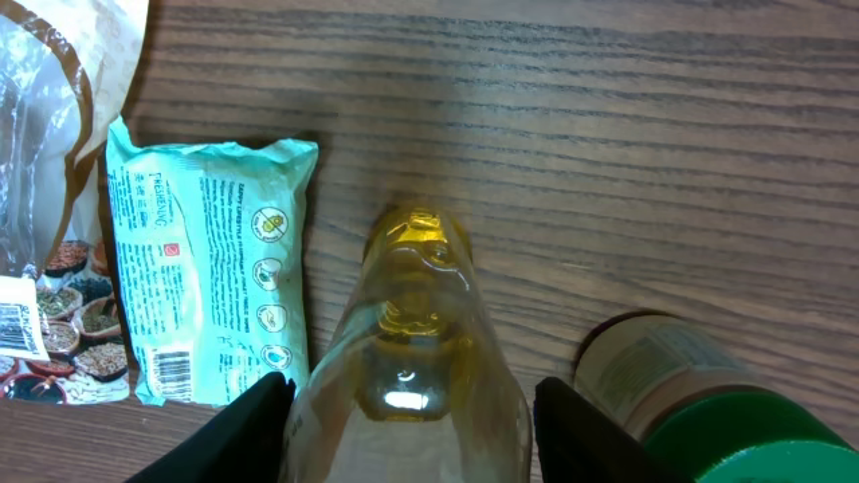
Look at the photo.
Q1. If this photo were mirrored by mistake, on which side of the bottle located at <717, 427> would the snack pouch located at <207, 199> appear, right or left?
A1. right

Q2. Would moving the bottle located at <717, 427> leftward in the camera view bring it horizontally closer to the snack pouch located at <207, 199>?
A2. yes

